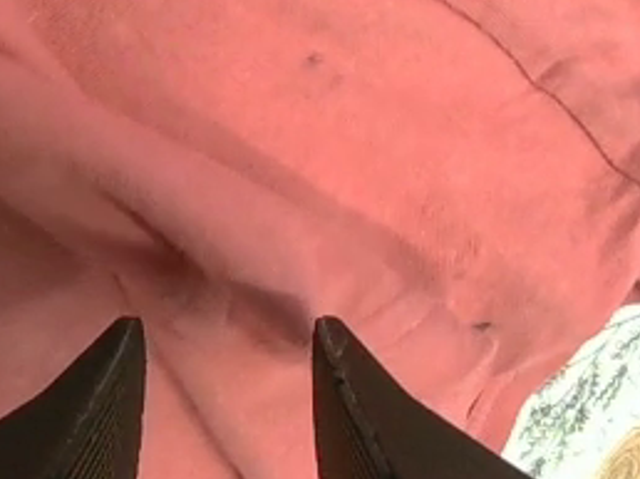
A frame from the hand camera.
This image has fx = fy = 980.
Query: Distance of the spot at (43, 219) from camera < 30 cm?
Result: Yes.
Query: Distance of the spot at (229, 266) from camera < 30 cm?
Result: Yes.
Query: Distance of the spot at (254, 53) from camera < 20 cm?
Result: Yes.
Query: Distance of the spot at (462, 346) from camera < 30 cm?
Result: Yes.
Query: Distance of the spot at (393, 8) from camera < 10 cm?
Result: No.
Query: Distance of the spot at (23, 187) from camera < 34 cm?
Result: Yes.
